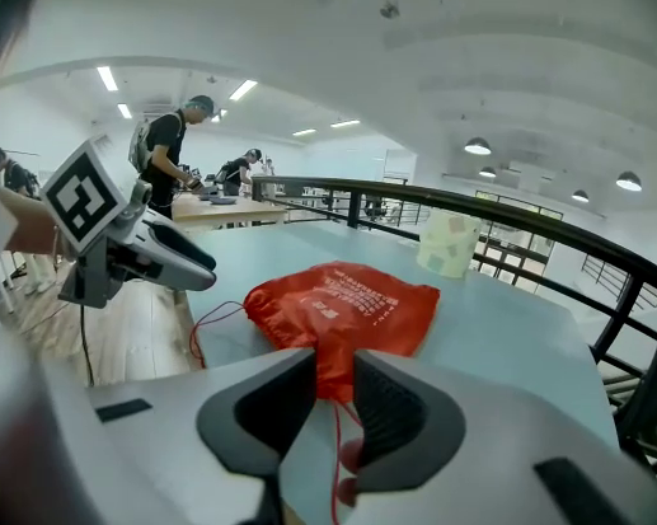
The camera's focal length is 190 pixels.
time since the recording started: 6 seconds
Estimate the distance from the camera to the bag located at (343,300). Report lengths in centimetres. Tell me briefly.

I'd estimate 32.3 cm.

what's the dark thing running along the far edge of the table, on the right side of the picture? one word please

railing

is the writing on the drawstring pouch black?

no, it's white

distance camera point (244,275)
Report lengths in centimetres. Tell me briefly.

I'd estimate 41.5 cm.

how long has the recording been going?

it's been going for 6 seconds.

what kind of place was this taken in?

a bright indoor workspace

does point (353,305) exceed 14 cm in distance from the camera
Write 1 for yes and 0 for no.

1

